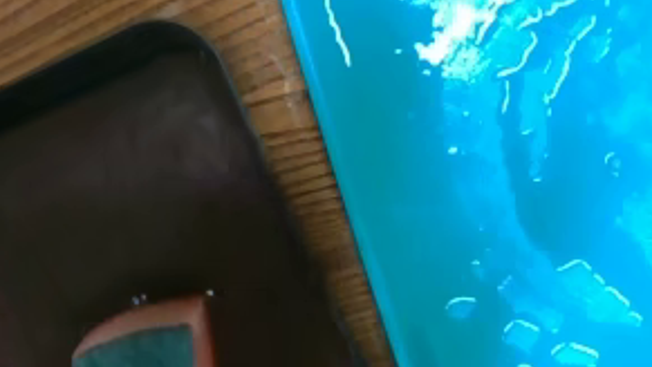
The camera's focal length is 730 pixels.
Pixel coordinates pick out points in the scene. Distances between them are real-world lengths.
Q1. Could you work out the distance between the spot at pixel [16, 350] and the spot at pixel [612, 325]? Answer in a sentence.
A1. The distance separating the spot at pixel [16, 350] and the spot at pixel [612, 325] is roughly 25.4 centimetres.

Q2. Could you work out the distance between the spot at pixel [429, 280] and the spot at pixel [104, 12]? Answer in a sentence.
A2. The distance separating the spot at pixel [429, 280] and the spot at pixel [104, 12] is roughly 17.4 centimetres.

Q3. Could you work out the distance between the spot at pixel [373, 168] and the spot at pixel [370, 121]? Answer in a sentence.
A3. The distance separating the spot at pixel [373, 168] and the spot at pixel [370, 121] is roughly 1.9 centimetres.

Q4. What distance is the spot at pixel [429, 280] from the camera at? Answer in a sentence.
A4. Judging by eye, the spot at pixel [429, 280] is 30.3 centimetres from the camera.

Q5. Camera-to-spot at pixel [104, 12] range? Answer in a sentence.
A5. The camera depth at the spot at pixel [104, 12] is 30.4 centimetres.

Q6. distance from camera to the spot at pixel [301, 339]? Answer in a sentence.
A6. The camera sees the spot at pixel [301, 339] at a depth of 31.1 centimetres.

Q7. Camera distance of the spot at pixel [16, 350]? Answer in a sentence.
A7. The spot at pixel [16, 350] lies at roughly 32.4 centimetres from the camera.

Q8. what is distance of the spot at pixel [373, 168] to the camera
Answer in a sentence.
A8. The camera depth at the spot at pixel [373, 168] is 29.8 centimetres.

